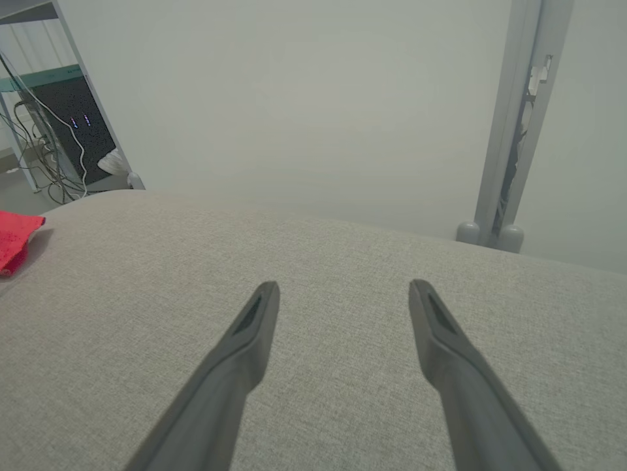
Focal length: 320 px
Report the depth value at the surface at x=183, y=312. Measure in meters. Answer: 0.260 meters
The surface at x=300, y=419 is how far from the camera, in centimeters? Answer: 17.2 centimeters
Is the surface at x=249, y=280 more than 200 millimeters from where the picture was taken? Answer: yes
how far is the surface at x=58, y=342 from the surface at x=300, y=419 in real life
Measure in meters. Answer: 0.204 meters
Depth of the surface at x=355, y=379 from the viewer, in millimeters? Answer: 189 millimeters
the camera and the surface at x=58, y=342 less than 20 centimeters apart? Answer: no
